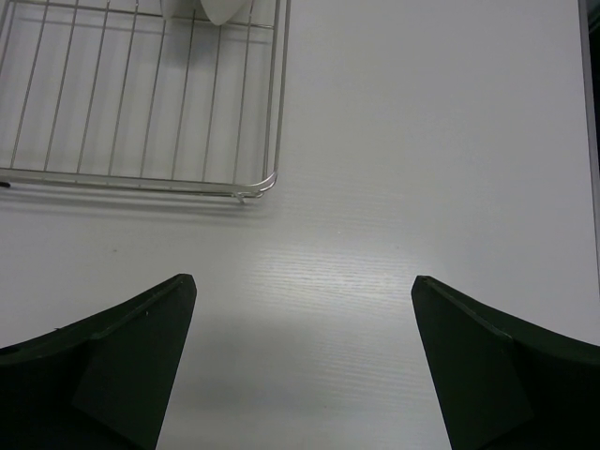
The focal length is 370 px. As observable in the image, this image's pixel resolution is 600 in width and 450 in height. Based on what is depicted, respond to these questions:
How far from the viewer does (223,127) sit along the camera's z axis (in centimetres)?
39.3

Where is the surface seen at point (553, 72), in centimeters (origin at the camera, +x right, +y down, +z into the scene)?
(30.2, -19.2, 44.7)

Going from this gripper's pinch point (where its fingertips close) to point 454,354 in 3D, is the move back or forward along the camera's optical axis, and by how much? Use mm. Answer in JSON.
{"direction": "back", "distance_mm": 42}

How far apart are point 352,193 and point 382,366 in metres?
0.18

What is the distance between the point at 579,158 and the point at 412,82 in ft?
0.70

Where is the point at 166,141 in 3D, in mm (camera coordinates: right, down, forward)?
(-147, -93, 385)

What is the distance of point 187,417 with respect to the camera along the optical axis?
0.33 meters

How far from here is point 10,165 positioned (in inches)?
14.28

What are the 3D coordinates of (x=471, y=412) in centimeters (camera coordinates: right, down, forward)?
(4.4, 4.9, 9.7)

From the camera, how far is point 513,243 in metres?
0.40

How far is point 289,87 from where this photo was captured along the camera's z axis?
0.41 m

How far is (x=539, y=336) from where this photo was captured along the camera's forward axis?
0.08m

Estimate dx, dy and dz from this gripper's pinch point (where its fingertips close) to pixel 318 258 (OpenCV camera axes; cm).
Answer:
(1.4, 0.7, 22.5)

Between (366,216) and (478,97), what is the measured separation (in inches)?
8.00

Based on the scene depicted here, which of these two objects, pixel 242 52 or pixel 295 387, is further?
pixel 242 52

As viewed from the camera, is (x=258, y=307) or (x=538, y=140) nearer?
(x=258, y=307)

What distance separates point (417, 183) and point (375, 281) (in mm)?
118

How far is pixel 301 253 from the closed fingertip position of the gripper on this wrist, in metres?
0.23

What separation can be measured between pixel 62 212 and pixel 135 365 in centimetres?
33.1

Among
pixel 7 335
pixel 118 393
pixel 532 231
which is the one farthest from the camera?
pixel 532 231

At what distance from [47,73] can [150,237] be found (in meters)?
0.21

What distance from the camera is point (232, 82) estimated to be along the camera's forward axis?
1.328 ft

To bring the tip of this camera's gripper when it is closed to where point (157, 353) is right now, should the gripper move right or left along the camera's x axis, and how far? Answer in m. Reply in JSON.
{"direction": "left", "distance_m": 0.043}

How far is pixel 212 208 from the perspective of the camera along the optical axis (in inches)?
14.75

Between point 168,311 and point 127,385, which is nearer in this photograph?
point 127,385

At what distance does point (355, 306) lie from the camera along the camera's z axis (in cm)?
36.7

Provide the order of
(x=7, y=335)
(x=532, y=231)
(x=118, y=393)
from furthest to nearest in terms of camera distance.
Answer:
1. (x=532, y=231)
2. (x=7, y=335)
3. (x=118, y=393)
